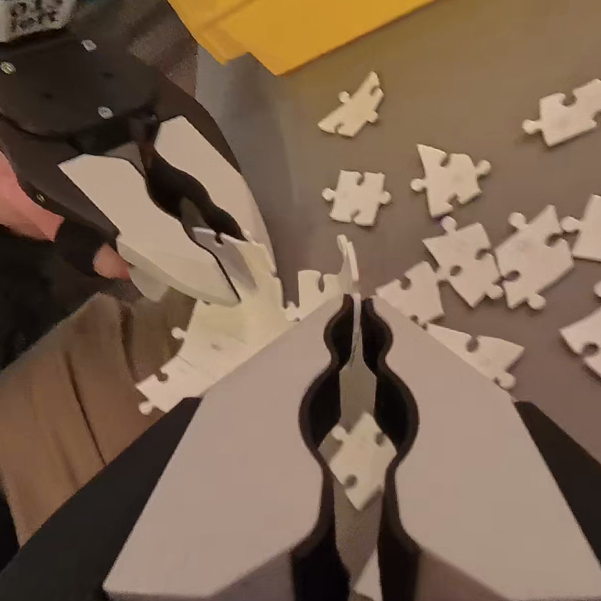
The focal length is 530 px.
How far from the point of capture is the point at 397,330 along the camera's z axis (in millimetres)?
114

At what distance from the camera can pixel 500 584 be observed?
5.9 cm

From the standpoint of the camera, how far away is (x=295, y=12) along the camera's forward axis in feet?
1.02

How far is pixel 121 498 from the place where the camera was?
77 mm

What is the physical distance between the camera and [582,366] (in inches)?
6.76

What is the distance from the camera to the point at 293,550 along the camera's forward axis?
2.61 inches

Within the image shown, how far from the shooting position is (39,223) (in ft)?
1.02

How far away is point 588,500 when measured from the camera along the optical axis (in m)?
0.07

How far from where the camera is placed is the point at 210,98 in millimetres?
400
